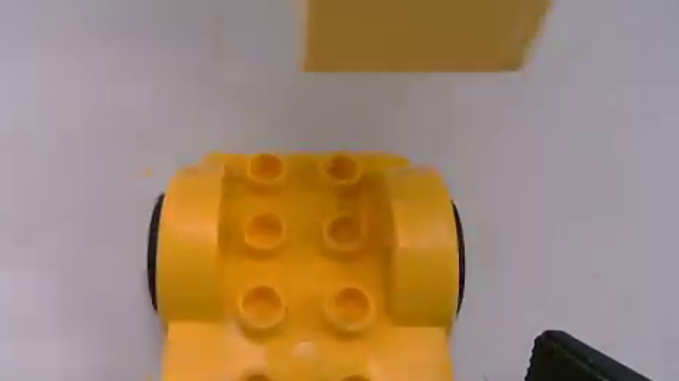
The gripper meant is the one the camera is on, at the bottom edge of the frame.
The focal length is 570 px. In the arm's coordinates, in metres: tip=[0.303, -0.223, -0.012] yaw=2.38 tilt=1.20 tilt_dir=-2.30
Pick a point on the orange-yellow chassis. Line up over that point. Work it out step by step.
Orange-yellow chassis: pixel (306, 306)
Where the gripper would land: (262, 373)
Offset right in the image ≈ 0.008 m
Offset up in the image ≈ 0.013 m
Image right, in the arm's axes = (cos(yaw), sin(yaw)) = (cos(2.38), sin(2.38)) = (-0.724, 0.690)
Image up, in the arm's axes = (-sin(yaw), cos(yaw)) = (-0.690, -0.724)
Move = offset right × image right + offset up × image up = 0.008 × (-0.724, 0.690) + 0.013 × (-0.690, -0.724) = (-0.015, -0.004) m
Goal = tip + move = (0.303, -0.223) + (-0.015, -0.004) = (0.288, -0.227) m
Distance to move = √((-0.015)² + (-0.004)²) = 0.016 m
Already lined up (within 0.02 m)? 0.016 < 0.02, so yes
